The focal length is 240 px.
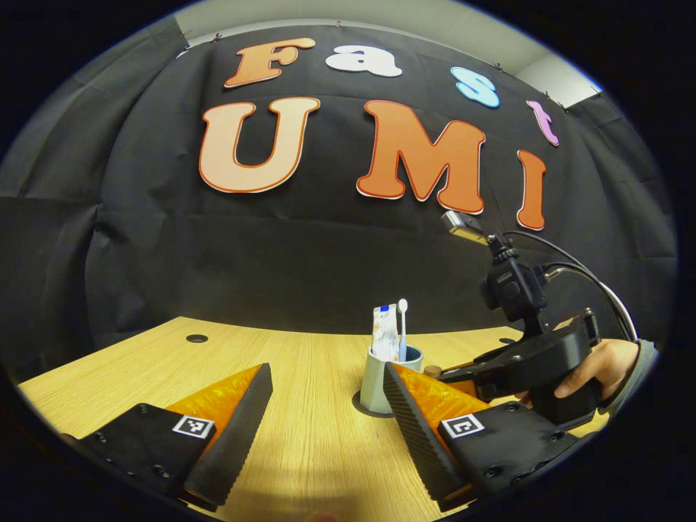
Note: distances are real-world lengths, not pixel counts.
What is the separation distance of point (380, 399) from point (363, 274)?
1.184 feet

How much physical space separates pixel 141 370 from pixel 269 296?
1.284 ft

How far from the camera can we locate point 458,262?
0.631 meters

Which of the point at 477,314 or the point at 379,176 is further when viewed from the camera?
the point at 477,314

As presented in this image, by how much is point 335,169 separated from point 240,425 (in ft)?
1.847

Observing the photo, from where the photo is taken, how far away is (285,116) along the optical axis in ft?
1.558

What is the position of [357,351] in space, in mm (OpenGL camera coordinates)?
(27, -260, -555)

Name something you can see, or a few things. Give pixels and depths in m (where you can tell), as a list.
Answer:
- desktop (296, 363): 0.464 m
- cup (379, 378)

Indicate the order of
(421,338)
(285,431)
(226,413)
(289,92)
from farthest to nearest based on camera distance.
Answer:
(421,338), (289,92), (285,431), (226,413)

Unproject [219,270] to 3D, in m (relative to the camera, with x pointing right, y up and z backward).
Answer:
(-0.335, -0.028, -0.547)

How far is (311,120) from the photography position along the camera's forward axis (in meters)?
0.488

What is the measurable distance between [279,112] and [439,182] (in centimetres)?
46.4

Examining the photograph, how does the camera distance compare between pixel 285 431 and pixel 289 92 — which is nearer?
pixel 285 431

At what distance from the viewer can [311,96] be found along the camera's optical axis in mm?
472

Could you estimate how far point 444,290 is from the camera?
2.128ft

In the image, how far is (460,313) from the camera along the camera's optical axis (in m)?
0.679

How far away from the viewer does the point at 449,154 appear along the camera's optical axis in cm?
54.6

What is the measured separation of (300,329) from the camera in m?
0.617
